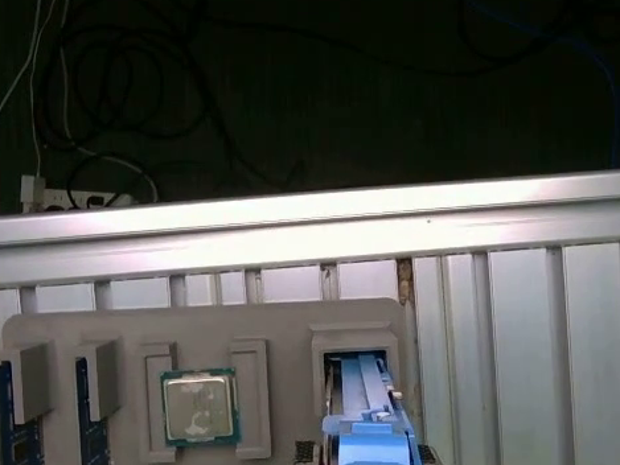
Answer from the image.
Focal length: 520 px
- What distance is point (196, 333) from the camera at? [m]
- 0.267 meters.
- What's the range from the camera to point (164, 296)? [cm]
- 27.6 centimeters.
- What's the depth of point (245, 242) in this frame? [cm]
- 27.6 centimeters.
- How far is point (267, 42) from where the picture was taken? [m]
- 1.110 meters.
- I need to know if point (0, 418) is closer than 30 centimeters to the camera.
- Yes.
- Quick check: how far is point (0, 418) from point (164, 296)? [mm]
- 91 millimeters.
